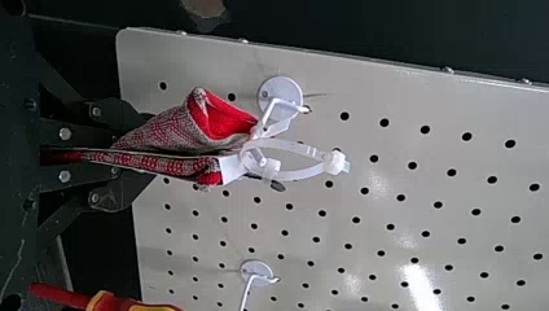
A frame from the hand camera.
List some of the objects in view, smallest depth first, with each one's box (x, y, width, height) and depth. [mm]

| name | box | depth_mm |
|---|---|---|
| white wall hook | [258, 76, 51, 46] | 207 |
| white metal pegboard | [117, 30, 432, 281] | 219 |
| white wall hook | [240, 260, 41, 51] | 278 |

